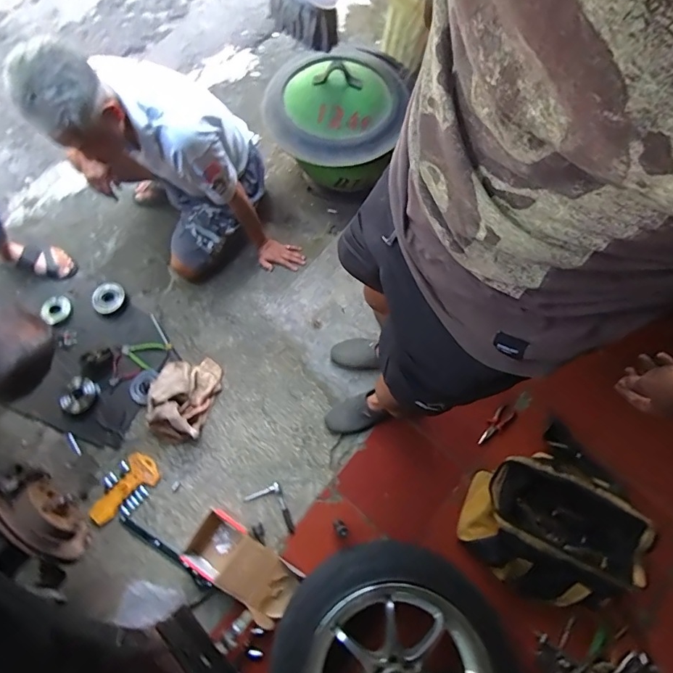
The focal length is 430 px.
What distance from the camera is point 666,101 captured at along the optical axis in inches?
6.72

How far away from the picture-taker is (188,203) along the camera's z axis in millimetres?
1469

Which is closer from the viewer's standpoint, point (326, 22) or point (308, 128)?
point (326, 22)

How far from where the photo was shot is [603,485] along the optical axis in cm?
125.2

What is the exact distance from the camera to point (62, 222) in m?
1.689

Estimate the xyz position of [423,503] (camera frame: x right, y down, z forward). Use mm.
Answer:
(263, 505, 1303)

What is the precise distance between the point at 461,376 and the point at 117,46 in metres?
2.417

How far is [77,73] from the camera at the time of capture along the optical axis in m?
0.862

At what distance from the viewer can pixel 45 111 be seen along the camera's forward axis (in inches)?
33.80

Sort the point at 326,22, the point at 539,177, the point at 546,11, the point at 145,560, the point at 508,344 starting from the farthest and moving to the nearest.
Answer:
the point at 145,560 > the point at 326,22 > the point at 508,344 > the point at 539,177 > the point at 546,11

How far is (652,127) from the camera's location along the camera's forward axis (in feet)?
0.582

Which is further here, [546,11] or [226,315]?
[226,315]

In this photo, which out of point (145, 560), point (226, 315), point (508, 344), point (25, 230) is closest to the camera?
point (508, 344)

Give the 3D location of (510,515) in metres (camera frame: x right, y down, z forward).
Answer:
(0.510, 0.523, 1.268)

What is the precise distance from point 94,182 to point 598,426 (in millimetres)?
1757

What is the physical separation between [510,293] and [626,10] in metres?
0.277

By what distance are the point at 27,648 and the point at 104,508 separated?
1.152 feet

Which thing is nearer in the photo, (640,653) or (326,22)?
(326,22)

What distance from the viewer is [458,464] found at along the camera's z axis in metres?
1.353

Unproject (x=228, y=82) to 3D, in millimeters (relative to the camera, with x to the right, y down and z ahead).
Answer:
(-494, -1157, 1951)

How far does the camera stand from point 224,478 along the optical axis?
1325mm

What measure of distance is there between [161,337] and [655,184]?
4.950 feet

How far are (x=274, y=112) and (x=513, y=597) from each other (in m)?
1.622
